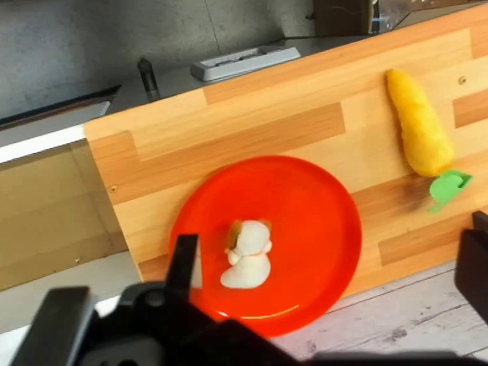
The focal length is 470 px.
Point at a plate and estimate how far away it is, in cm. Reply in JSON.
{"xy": [316, 235], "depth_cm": 45.5}
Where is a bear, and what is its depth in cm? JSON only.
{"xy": [249, 257], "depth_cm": 44.0}
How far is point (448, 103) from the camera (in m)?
0.44
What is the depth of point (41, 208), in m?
0.51
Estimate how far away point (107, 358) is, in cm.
9.7
